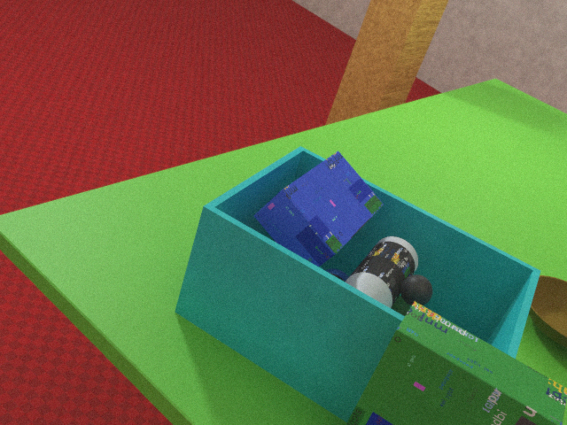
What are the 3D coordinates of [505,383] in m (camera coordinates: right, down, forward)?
(0.203, 0.157, 0.574)

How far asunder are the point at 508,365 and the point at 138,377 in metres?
0.407

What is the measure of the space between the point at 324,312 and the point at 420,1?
1417mm

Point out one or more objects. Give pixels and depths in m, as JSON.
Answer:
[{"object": "ball", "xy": [416, 289], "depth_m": 0.766}]

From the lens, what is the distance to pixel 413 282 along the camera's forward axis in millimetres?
771

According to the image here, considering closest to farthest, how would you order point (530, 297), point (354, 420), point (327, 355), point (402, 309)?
point (354, 420), point (327, 355), point (530, 297), point (402, 309)

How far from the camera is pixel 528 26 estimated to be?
418.9 centimetres

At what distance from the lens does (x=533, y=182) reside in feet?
5.138

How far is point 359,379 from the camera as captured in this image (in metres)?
0.717

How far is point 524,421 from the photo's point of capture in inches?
22.17

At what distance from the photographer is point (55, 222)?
89.8cm

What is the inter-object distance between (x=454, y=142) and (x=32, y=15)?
116.10 inches

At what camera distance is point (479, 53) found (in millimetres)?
4482

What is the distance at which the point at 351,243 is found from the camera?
952mm

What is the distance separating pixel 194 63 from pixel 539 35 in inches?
89.65

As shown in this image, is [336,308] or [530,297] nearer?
[336,308]

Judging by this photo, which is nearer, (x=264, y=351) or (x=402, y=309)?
(x=264, y=351)

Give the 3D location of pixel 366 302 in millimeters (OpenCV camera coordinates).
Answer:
(89, 97, 674)
